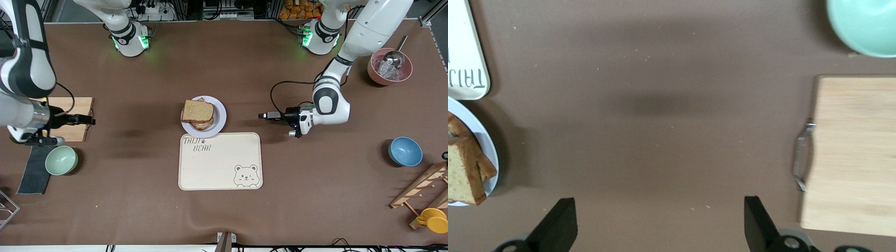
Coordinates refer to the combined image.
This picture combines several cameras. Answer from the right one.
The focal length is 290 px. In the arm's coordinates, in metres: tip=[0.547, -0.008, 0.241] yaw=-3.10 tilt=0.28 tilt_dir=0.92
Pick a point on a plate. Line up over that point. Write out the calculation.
Plate: at (483, 132)
Going straight down, the gripper lands at: (702, 83)
Gap right in the image ≈ -0.334 m
Gap up in the image ≈ -0.080 m
Image right, in the arm's axes = (cos(yaw), sin(yaw)) = (cos(-3.10), sin(-3.10)) = (-0.999, -0.042)
Image up, in the arm's axes = (-sin(yaw), cos(yaw)) = (0.042, -0.999)
Move = gap right * image right + gap up * image up = -0.334 * (-0.999, -0.042) + (-0.080) * (0.042, -0.999) = (0.330, 0.094) m
Target = tip + move = (0.547, -0.008) + (0.330, 0.094) = (0.877, 0.086) m
Distance to move = sqrt(0.330^2 + 0.094^2) = 0.343 m
Already lined up (within 0.02 m)? 0.343 >= 0.02, so no
